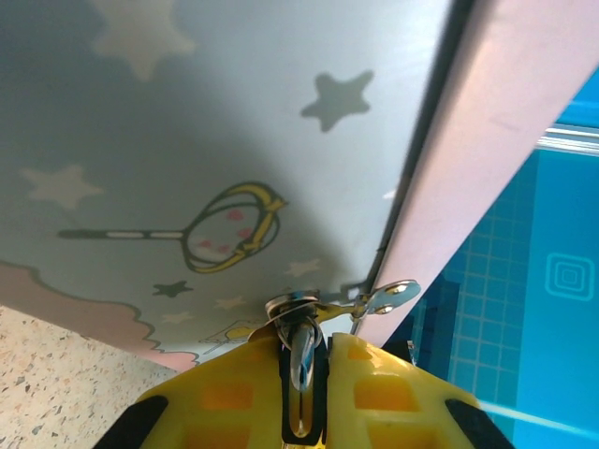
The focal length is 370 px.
Looking through the camera, the padlock at <299, 344> is about 0.07 m away.
The segment joining the padlock at <299, 344> and the spot at <566, 356> has a length of 0.72 m.
In the depth comparison of the spot at <226, 310> and the spot at <116, 381>, the closer one is the spot at <226, 310>.
